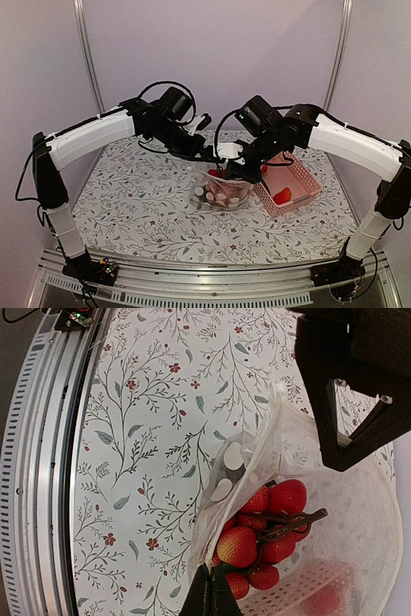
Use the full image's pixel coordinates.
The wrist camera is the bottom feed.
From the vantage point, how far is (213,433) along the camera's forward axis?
334mm

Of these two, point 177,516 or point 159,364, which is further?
point 159,364

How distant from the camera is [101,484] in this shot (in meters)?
0.29

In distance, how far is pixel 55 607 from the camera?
9.32 inches

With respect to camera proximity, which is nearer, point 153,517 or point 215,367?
point 153,517

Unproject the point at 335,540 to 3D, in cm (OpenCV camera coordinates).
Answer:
(24.7, 15.4, 35.0)

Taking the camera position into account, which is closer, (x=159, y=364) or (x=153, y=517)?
(x=153, y=517)

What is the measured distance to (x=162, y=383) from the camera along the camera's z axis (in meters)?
0.33

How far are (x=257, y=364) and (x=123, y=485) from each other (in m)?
0.31

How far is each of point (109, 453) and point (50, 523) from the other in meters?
0.14

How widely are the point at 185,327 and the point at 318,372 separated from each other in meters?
0.36

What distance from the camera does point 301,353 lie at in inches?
2.80

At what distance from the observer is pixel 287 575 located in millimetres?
321

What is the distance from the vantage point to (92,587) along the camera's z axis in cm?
25.9

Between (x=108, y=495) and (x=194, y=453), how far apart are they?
14.0 cm

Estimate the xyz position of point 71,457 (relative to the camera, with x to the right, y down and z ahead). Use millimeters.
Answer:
(-201, -4, 285)

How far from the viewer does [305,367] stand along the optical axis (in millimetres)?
76
